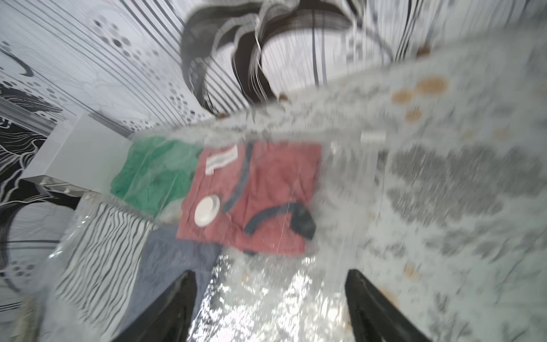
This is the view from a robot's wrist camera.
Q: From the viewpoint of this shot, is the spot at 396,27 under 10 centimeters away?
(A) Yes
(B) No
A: B
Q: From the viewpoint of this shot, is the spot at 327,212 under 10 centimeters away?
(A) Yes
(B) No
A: B
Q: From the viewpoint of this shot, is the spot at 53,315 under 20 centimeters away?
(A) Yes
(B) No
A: B
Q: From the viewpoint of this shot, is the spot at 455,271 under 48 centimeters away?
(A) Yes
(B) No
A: A
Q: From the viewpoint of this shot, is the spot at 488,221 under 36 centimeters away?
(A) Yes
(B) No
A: A
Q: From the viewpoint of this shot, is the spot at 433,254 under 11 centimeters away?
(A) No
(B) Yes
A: A
